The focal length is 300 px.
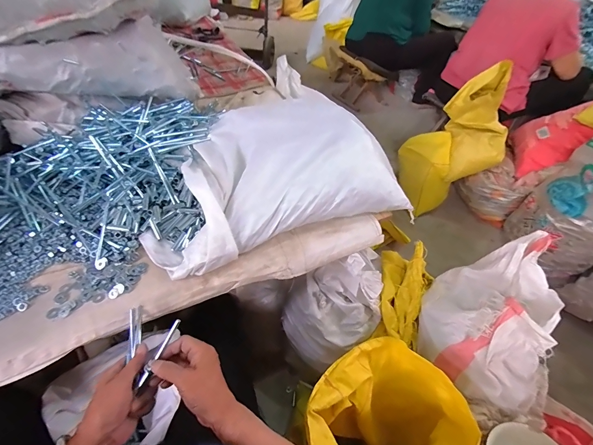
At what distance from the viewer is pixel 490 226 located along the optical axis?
1.405 m

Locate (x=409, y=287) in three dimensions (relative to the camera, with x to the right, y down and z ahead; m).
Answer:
(0.294, 0.169, 0.775)

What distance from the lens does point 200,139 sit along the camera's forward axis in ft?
2.371

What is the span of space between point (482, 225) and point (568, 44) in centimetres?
83.3

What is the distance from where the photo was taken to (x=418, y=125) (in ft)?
6.183

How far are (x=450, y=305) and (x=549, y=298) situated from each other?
0.618 ft

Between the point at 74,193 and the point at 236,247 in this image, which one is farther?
the point at 74,193

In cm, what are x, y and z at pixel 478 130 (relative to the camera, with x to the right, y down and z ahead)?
(76.3, -38.5, 124.7)

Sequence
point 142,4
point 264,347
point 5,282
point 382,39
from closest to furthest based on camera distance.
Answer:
point 5,282
point 142,4
point 264,347
point 382,39

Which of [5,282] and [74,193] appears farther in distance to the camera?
[74,193]

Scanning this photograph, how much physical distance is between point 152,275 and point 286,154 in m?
0.370

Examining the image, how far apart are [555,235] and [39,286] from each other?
1.530m

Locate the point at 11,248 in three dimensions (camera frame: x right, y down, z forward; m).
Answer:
(-0.531, 0.049, 0.554)

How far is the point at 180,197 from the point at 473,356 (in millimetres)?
718

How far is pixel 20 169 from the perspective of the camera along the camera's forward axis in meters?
0.599

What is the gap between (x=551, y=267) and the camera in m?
1.161

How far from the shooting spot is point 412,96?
219.5 centimetres

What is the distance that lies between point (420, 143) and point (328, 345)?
1100 millimetres

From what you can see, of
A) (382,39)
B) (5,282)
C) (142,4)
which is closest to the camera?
(5,282)

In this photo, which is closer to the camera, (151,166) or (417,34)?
(151,166)

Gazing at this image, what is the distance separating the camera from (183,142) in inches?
27.77

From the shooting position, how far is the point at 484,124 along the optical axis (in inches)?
48.30

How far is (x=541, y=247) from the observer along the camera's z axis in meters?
0.657
